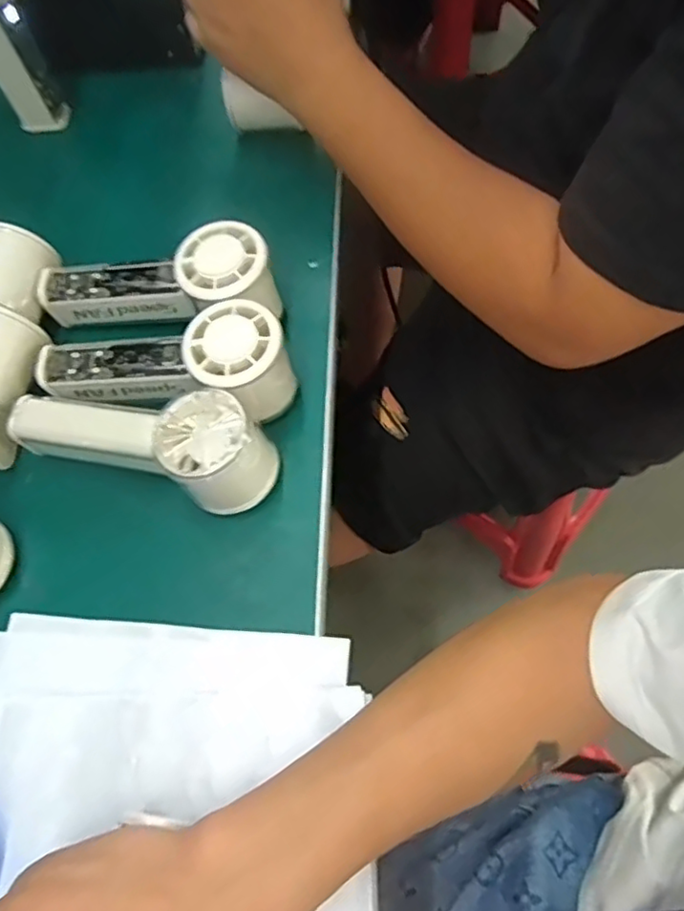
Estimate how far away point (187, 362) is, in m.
0.362
